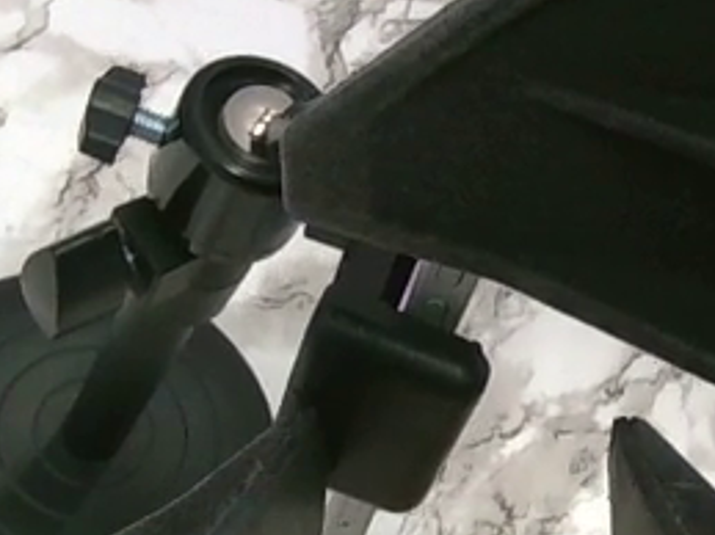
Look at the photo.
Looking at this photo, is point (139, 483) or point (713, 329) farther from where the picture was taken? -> point (139, 483)
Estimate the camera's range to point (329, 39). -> about 44.3cm
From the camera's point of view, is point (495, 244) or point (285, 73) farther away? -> point (285, 73)
